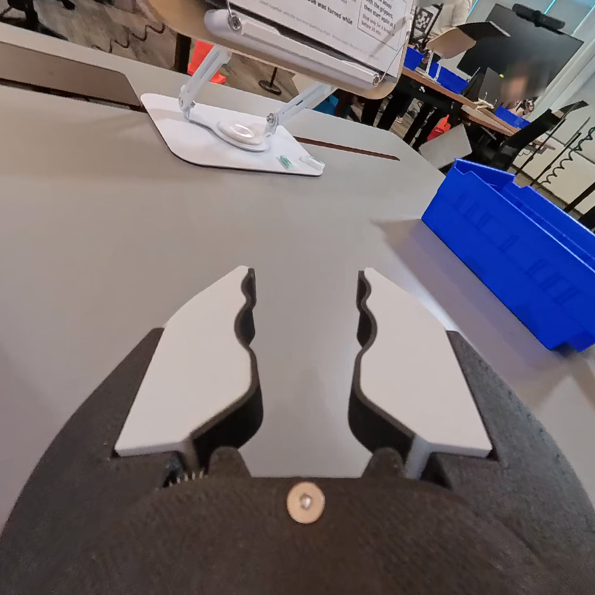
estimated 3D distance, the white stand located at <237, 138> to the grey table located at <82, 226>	252 mm.
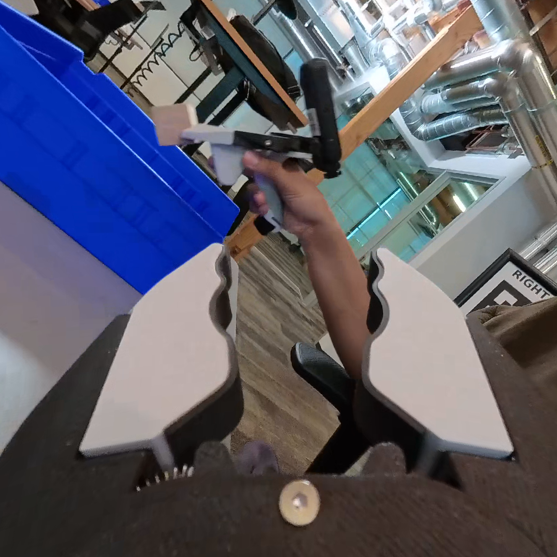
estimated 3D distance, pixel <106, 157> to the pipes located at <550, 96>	2836 mm.
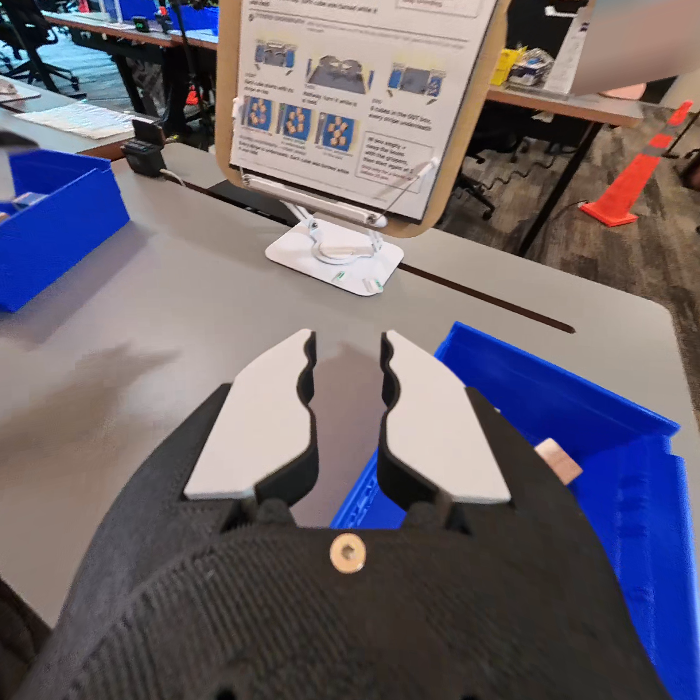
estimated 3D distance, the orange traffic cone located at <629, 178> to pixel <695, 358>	1456 mm.
